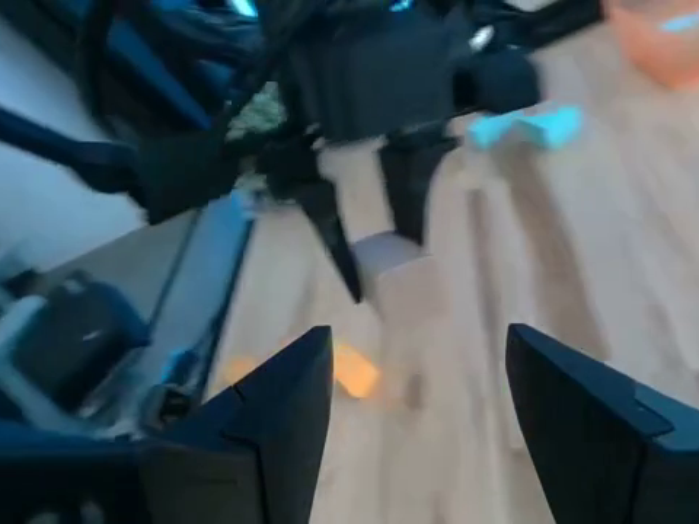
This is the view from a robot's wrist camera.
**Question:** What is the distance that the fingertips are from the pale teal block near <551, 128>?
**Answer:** roughly 43.6 cm

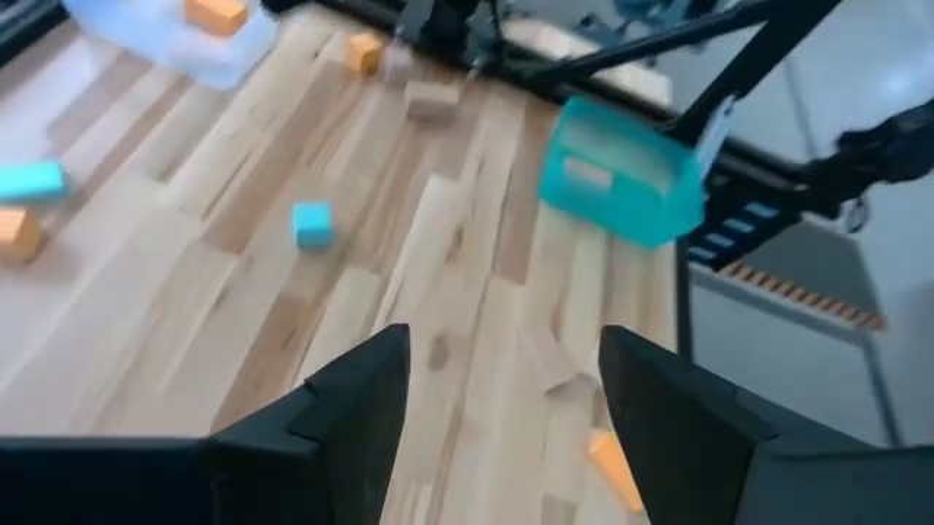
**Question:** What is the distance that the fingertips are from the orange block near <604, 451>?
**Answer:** roughly 36.2 cm

